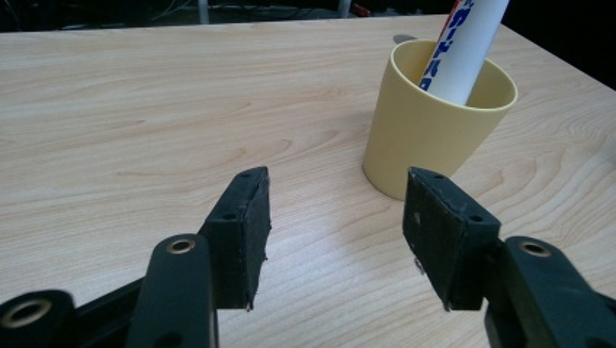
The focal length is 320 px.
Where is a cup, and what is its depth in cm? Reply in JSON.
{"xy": [429, 132], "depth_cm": 20.0}
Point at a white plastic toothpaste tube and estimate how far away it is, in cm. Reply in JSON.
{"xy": [475, 16], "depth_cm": 19.6}
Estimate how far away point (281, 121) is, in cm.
30.5
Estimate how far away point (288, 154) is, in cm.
27.7
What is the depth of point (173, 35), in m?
0.379
